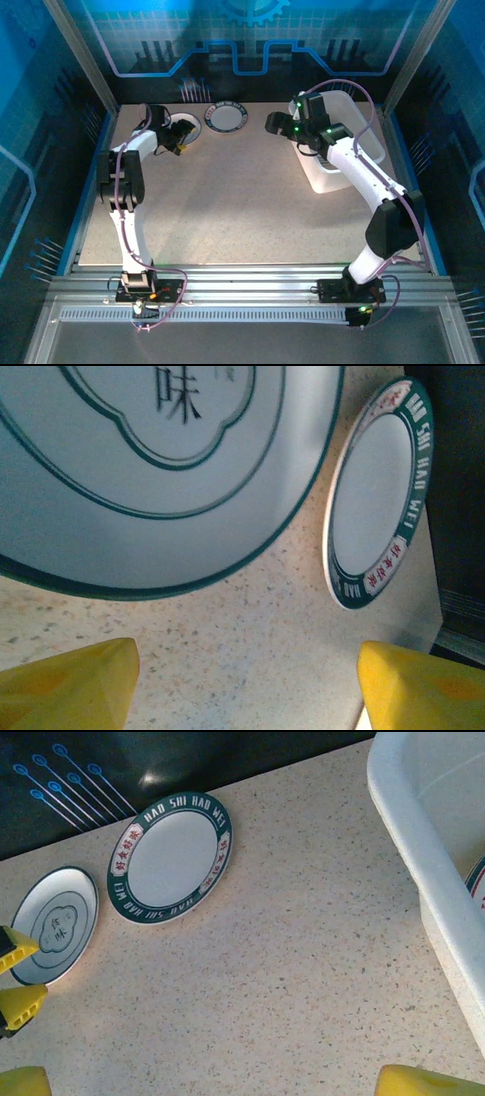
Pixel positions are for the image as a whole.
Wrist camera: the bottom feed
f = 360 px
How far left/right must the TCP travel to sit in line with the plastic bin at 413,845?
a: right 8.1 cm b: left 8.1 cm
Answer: a: right 8.1 cm
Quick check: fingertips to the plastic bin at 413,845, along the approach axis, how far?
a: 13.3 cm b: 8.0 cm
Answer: b: 8.0 cm
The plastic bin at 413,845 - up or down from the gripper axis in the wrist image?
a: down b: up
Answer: b: up
